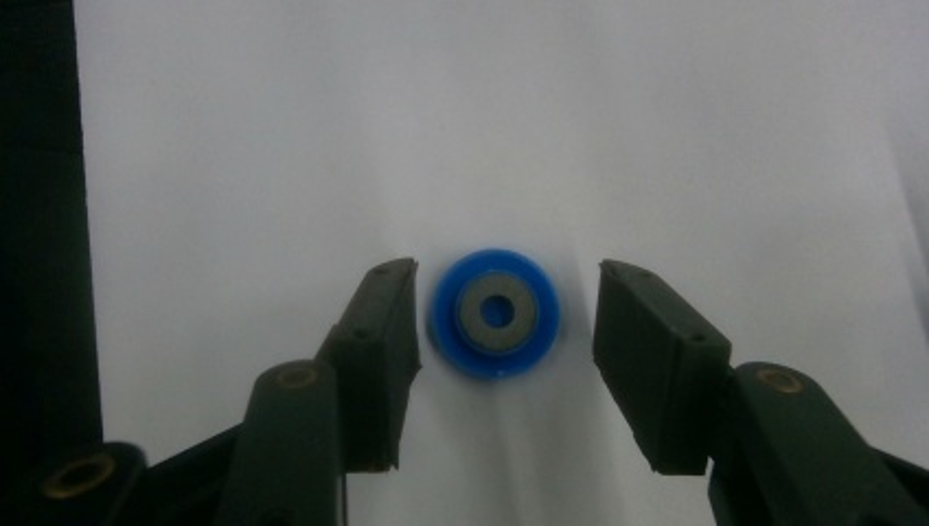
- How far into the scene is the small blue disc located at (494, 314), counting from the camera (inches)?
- 4.4 inches from the camera.
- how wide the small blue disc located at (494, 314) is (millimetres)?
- Something like 30 millimetres.
